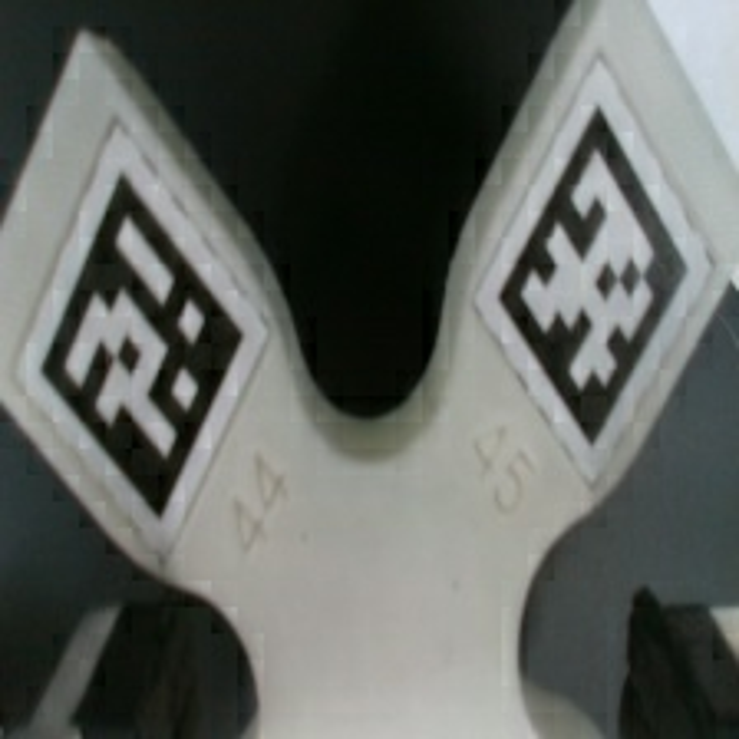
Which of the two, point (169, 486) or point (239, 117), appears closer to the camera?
point (169, 486)

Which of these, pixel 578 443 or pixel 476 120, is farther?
pixel 476 120

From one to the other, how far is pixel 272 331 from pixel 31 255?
31mm

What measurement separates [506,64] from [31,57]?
0.10 meters

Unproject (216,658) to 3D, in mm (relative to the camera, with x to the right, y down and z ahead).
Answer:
(-35, 37, 117)

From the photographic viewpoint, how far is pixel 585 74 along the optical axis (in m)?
0.07

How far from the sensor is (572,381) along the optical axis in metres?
0.07

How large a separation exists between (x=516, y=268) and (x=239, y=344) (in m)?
0.04

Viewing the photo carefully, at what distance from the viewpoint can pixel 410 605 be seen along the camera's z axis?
3.08 inches

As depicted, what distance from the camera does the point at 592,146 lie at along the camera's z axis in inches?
2.73

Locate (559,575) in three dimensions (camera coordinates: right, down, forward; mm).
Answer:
(43, 28, 122)

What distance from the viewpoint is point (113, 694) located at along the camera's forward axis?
0.217 feet

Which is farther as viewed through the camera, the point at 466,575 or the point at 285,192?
the point at 285,192

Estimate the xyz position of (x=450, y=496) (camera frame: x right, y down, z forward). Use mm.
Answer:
(11, 11, 76)

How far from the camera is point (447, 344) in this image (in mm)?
76

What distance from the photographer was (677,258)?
0.07 meters

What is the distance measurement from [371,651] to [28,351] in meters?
0.05

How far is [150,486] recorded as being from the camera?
0.241 feet

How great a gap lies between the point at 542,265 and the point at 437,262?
42 millimetres

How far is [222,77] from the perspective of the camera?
105 millimetres

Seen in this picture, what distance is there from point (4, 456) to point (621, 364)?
0.394 feet
